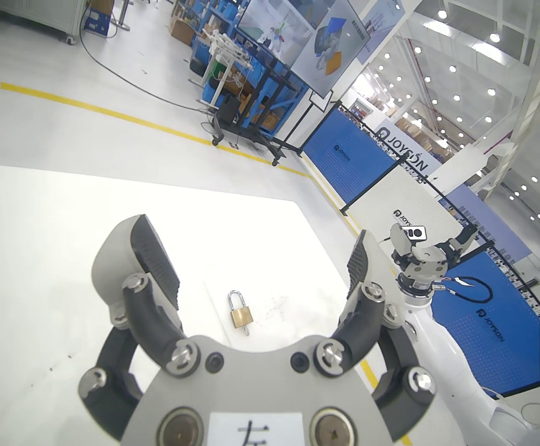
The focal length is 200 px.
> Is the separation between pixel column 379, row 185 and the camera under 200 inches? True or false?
True.
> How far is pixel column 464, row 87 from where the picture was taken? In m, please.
Roughly 3.916 metres from the viewpoint.
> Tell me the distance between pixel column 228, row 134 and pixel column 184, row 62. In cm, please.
My estimate is 205.6 centimetres.
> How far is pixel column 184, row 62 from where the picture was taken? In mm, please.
3359 millimetres or so.
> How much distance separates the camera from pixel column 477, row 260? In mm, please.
I'd say 2121 millimetres.
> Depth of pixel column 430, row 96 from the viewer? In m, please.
Somewhere near 5.006 metres.
